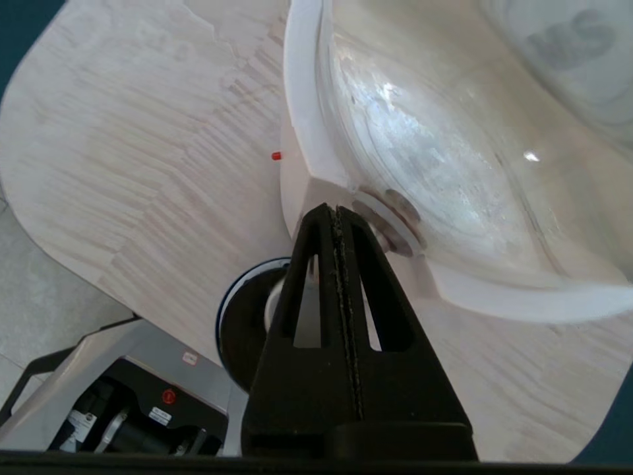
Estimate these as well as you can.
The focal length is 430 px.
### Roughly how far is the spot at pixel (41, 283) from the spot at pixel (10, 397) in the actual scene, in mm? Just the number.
367

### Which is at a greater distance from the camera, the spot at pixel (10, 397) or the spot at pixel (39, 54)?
spot at pixel (10, 397)

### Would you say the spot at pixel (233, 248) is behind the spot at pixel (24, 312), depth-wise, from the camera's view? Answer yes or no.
No

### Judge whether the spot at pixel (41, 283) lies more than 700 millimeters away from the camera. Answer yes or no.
Yes

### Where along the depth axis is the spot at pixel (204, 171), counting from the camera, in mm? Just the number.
395

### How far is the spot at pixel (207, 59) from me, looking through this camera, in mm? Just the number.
409

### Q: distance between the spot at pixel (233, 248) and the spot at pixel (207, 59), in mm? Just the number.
189

